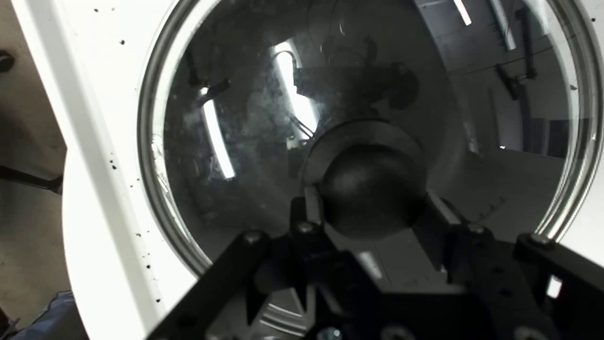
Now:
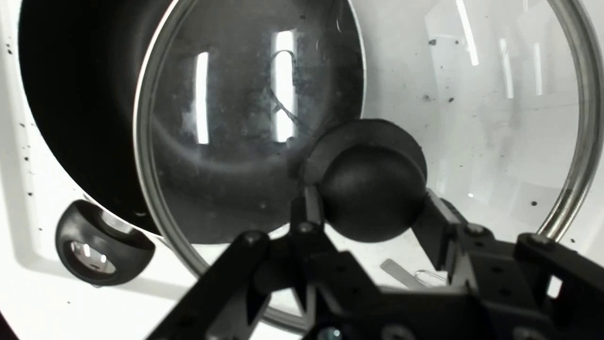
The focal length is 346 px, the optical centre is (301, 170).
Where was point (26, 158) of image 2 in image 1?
[148, 266]
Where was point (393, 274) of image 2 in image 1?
hidden
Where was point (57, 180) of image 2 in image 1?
[184, 279]
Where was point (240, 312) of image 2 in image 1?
on the gripper
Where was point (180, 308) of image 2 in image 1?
on the gripper
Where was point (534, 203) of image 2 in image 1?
out of view
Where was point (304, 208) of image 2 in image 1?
on the gripper
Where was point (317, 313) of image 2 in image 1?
on the gripper
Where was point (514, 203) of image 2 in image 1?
out of view
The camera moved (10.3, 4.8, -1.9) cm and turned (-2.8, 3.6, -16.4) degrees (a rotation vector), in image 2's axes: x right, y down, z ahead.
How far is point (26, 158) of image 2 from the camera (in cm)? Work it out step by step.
Match in image 1: (148, 266)
Lens distortion: small
Corrected for the turn = (148, 266) rotated by (2.8, -3.6, 16.4) degrees = (104, 200)
Disparity in x = 104 - 26 = 78 px
Pixels from centre = 104 - 301 = -197 px
Depth = (focal length × move right - pixels from centre × move ahead) / disparity = (346 × 10.3 - (-197) × (-1.9)) / 78 = (3563.8 - 374.3) / 78 = 3189.5 / 78 = 40.9 cm
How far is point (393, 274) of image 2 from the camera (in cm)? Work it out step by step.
Match in image 1: hidden, so can't triangulate
Depth by eye ≈ 40.3 cm
